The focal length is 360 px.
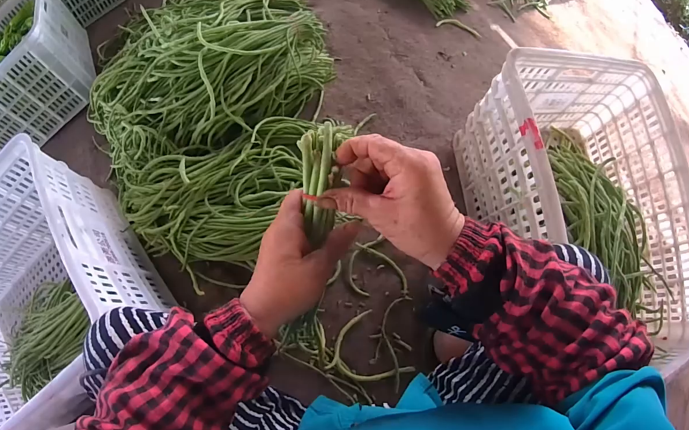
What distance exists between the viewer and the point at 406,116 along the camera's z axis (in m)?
0.810

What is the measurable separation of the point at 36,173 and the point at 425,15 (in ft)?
3.342

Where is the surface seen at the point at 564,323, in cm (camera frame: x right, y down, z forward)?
(17.4, 8.8, 23.3)

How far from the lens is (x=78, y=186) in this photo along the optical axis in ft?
1.865

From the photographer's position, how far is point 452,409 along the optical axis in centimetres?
26.0

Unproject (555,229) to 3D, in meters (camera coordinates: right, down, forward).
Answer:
(0.292, 0.024, 0.430)

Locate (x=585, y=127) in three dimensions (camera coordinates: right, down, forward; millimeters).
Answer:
(638, -218, 758)

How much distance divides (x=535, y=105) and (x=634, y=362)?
1.970ft

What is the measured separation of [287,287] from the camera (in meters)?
0.261

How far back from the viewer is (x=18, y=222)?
0.542 metres

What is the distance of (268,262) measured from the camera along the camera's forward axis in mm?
270

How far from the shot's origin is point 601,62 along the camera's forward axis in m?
0.497

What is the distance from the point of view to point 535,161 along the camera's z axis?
0.455 meters

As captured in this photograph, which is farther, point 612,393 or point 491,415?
point 491,415

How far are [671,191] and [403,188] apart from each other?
0.683 meters

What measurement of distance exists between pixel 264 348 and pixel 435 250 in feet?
0.497

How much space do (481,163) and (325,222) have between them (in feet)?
1.528

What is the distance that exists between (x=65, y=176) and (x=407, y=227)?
643 mm

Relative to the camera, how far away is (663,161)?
1.677ft
